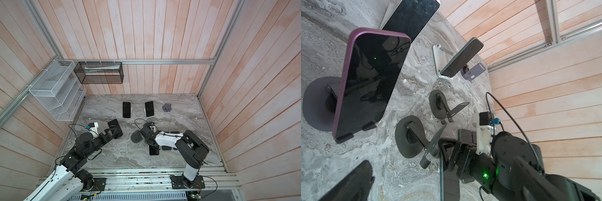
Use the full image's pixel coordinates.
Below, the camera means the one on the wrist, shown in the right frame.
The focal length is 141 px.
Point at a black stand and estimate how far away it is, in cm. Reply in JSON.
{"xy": [315, 106], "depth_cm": 20.8}
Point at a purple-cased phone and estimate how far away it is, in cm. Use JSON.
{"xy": [370, 84], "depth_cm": 16.8}
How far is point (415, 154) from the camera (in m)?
0.316
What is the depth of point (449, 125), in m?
0.443
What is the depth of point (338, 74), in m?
0.244
